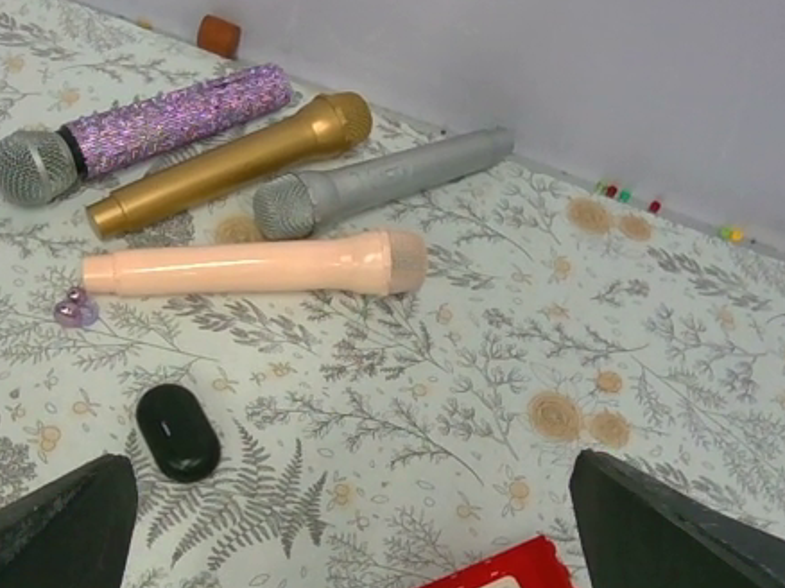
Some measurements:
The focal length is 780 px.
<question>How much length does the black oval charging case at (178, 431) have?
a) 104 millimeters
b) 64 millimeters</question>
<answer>b</answer>
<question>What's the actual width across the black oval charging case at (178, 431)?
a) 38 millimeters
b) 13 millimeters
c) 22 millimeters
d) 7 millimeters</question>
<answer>a</answer>
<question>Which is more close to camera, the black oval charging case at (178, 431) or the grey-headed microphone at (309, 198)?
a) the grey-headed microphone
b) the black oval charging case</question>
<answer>b</answer>
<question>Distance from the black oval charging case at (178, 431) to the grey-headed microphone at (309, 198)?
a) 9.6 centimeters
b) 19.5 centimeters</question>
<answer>b</answer>
